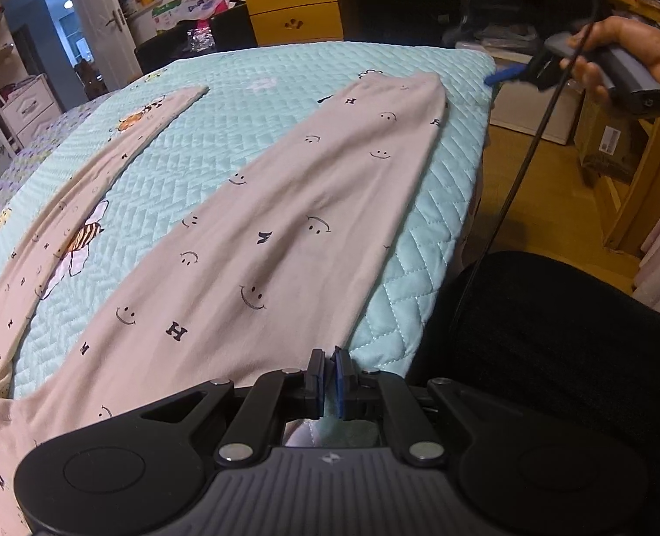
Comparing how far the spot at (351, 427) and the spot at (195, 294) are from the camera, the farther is the spot at (195, 294).
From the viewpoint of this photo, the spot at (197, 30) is 50 in away.
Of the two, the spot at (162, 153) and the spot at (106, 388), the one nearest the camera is the spot at (106, 388).
